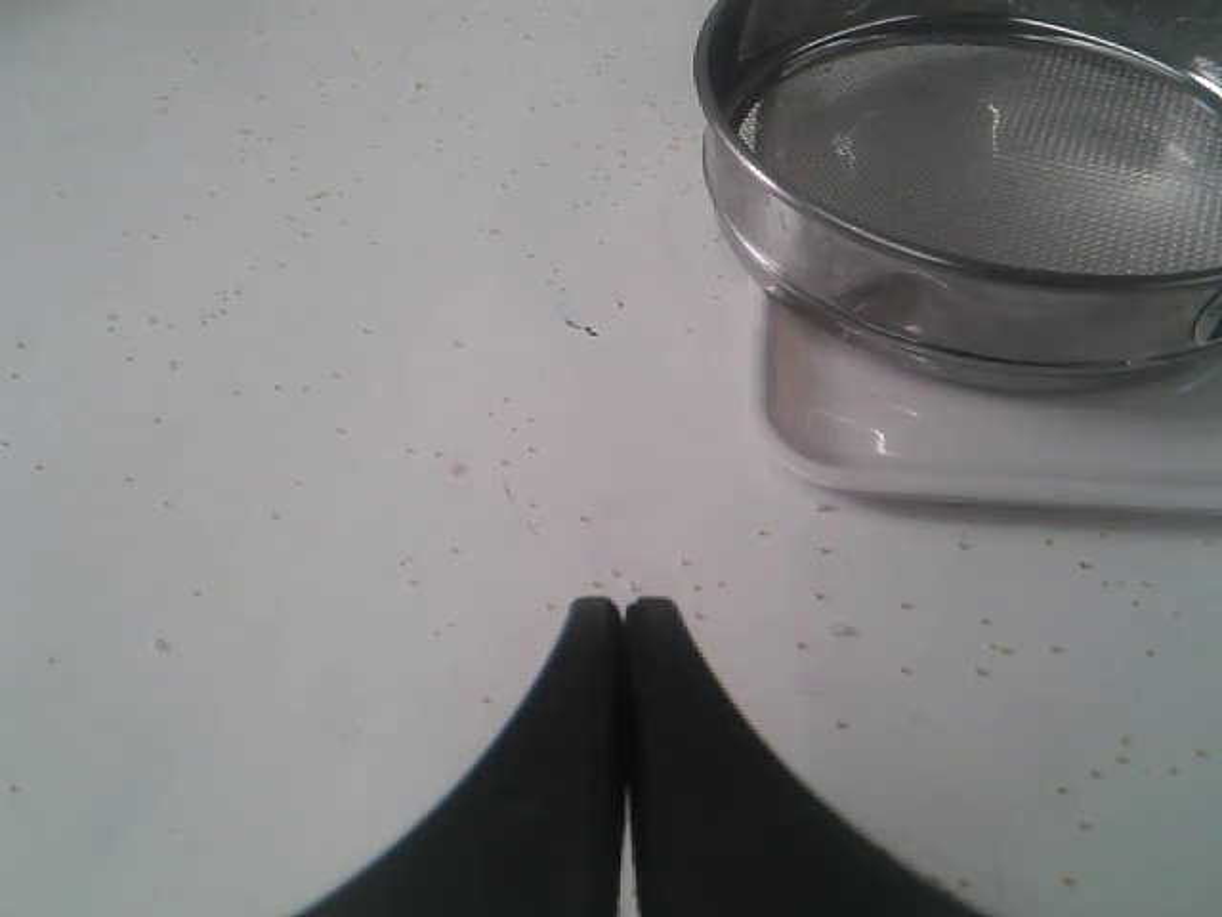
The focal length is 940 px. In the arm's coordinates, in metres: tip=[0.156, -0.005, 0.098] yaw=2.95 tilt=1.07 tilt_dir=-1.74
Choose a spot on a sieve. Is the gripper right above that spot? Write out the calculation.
Sieve: at (978, 182)
Going straight down, the gripper lands at: (640, 903)
Gap right in the picture ≈ 0.122 m
Gap up in the picture ≈ 0.222 m
Picture right, in the arm's axes = (cos(yaw), sin(yaw)) = (cos(2.95), sin(2.95)) = (-0.982, 0.190)
Picture up, in the arm's axes = (-sin(yaw), cos(yaw)) = (-0.190, -0.982)
Move = gap right × picture right + gap up × picture up = 0.122 × (-0.982, 0.190) + 0.222 × (-0.190, -0.982) = (-0.162, -0.195) m
Target = tip + move = (0.156, -0.005) + (-0.162, -0.195) = (-0.006, -0.200) m
Length of the move = √((-0.162)² + (-0.195)²) = 0.254 m
Lined up (within 0.02 m)? 0.254 ≥ 0.02, so no
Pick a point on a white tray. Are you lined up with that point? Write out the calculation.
White tray: at (860, 425)
Going straight down, the gripper lands at: (640, 903)
Gap right in the picture ≈ 0.068 m
Gap up in the picture ≈ 0.128 m
Picture right, in the arm's axes = (cos(yaw), sin(yaw)) = (cos(2.95), sin(2.95)) = (-0.982, 0.190)
Picture up, in the arm's axes = (-sin(yaw), cos(yaw)) = (-0.190, -0.982)
Move = gap right × picture right + gap up × picture up = 0.068 × (-0.982, 0.190) + 0.128 × (-0.190, -0.982) = (-0.091, -0.113) m
Target = tip + move = (0.156, -0.005) + (-0.091, -0.113) = (0.065, -0.118) m
Length of the move = √((-0.091)² + (-0.113)²) = 0.145 m
Lined up (within 0.02 m)? 0.145 ≥ 0.02, so no
